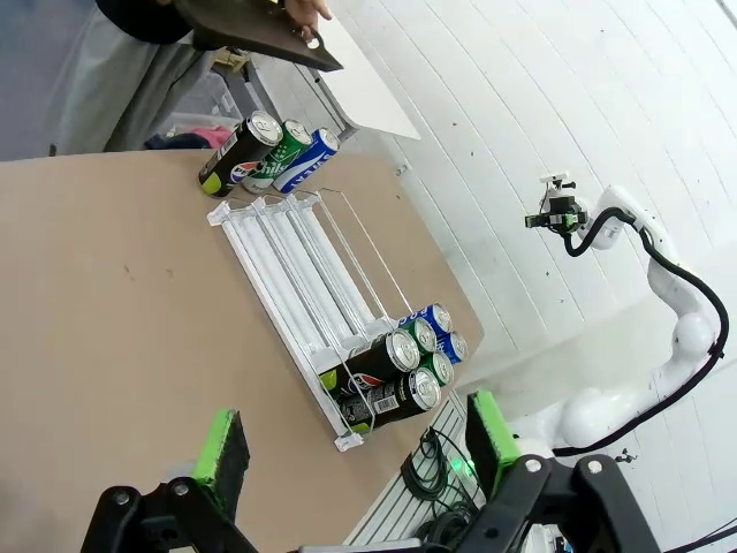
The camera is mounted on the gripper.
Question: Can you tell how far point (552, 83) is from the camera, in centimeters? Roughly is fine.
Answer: It's about 173 centimeters away.

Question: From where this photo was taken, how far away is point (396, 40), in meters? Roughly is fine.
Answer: 2.02 meters.

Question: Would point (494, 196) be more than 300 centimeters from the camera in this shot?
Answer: No

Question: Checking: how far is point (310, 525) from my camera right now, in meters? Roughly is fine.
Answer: I'd say 0.45 meters.

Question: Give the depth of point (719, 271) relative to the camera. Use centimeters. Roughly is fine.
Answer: It's 150 centimeters away.

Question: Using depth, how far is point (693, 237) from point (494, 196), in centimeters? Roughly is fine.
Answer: Close to 104 centimeters.

